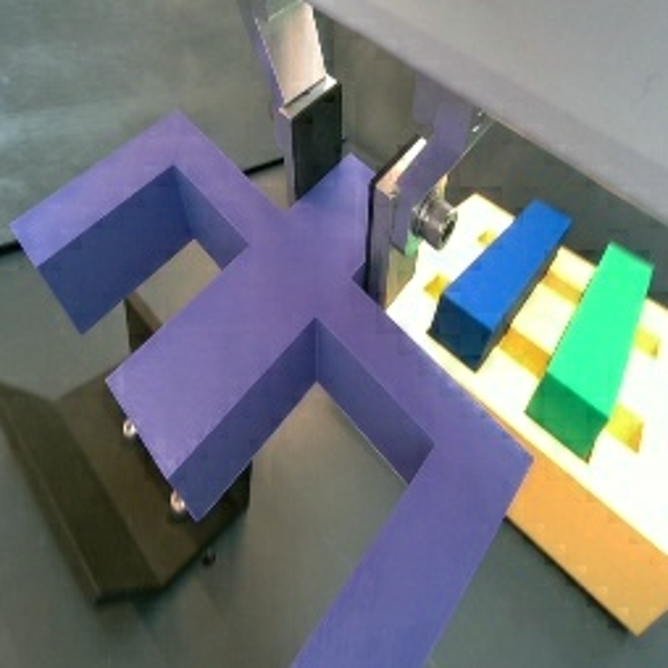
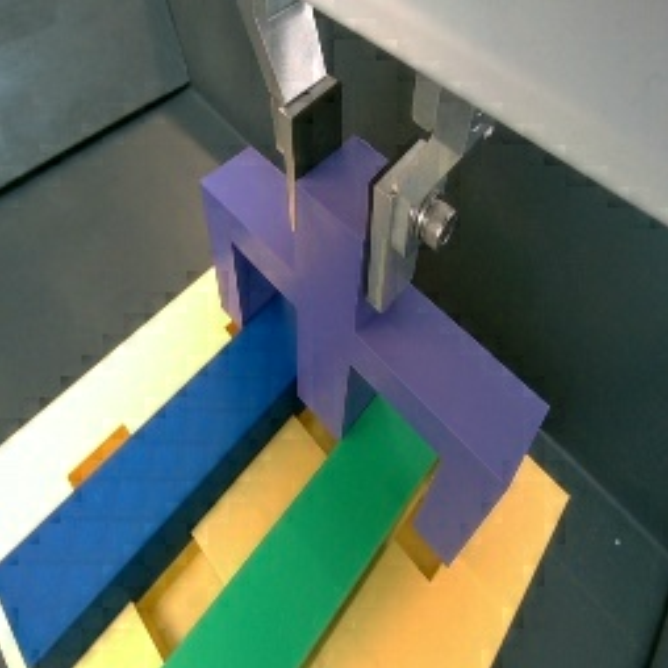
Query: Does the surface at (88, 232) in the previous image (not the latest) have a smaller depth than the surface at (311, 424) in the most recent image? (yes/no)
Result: Yes.
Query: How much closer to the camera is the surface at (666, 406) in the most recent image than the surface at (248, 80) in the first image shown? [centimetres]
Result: 26.7 cm.
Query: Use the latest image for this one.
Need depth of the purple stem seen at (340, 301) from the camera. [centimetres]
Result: 15.0 cm.
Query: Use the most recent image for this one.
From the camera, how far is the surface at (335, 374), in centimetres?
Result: 17.7 cm.
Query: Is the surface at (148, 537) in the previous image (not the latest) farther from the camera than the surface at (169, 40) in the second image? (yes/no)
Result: No.
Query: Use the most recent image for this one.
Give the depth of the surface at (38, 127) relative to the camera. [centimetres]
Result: 37.3 cm.
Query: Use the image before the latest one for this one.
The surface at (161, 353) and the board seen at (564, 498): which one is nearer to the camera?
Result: The surface at (161, 353).
